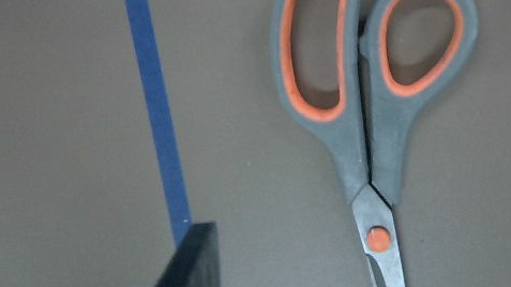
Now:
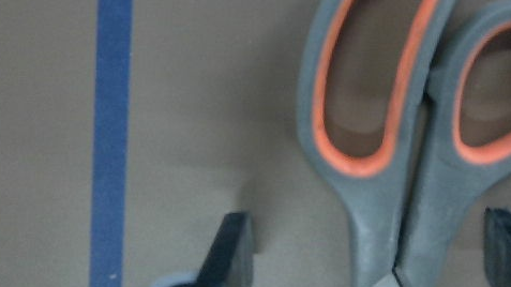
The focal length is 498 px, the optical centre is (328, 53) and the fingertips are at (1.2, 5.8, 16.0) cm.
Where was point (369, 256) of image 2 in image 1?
[348, 176]
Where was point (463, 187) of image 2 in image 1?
[400, 115]
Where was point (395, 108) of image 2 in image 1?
[339, 69]
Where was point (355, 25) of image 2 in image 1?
[304, 16]
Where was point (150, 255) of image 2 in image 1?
[206, 202]
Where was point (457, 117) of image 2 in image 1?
[385, 66]
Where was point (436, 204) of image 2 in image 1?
[384, 130]
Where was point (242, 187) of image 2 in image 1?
[256, 146]
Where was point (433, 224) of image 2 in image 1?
[385, 145]
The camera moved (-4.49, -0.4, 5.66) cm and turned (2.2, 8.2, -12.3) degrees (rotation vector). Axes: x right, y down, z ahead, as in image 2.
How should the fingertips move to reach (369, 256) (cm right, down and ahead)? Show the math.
Match in image 1: (348, 176)
Lens distortion: small
With the camera's turn undone = (348, 176) rotated by (-2.2, -8.2, 12.3) degrees = (248, 191)
Parallax in x = 248 - 369 = -121 px
Pixels from centre = 248 - 328 = -80 px
Depth = (focal length × move right - pixels from centre × move ahead) / parallax = (498 × (-4.49) - (-80) × 5.66) / (-121) = (-2236.02 - (-452.8)) / (-121) = -1783.22 / (-121) = 14.7 cm
Right of the camera = (x - centre x) × depth / focal length = (369 - 328) × 14.7 / 498 = 1.2 cm
Down from the camera = (y - centre y) × depth / focal length = (256 - 53) × 14.7 / 498 = 6.0 cm
Offset = (right, down, depth) - fingertips = (1.2, 6.0, 14.7) - (1.2, 5.8, 16.0) = (0.0, 0.2, -1.3) cm
If I closed now, would that point be between the fingertips? yes
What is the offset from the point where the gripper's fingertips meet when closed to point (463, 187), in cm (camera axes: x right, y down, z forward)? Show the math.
Match in image 1: (400, 115)
Lens distortion: small
With the camera's turn undone = (400, 115) rotated by (-2.2, -8.2, 12.3) degrees = (312, 140)
Parallax in x = 312 - 463 = -151 px
Pixels from centre = 312 - 328 = -16 px
Depth = (focal length × move right - pixels from centre × move ahead) / parallax = (498 × (-4.49) - (-16) × 5.66) / (-151) = (-2236.02 - (-90.56)) / (-151) = -2145.46 / (-151) = 14.2 cm
Right of the camera = (x - centre x) × depth / focal length = (463 - 328) × 14.2 / 498 = 3.8 cm
Down from the camera = (y - centre y) × depth / focal length = (187 - 53) × 14.2 / 498 = 3.8 cm
Offset = (right, down, depth) - fingertips = (3.8, 3.8, 14.2) - (1.2, 5.8, 16.0) = (2.6, -2.0, -1.8) cm
If I closed now, would that point be between the fingertips? no
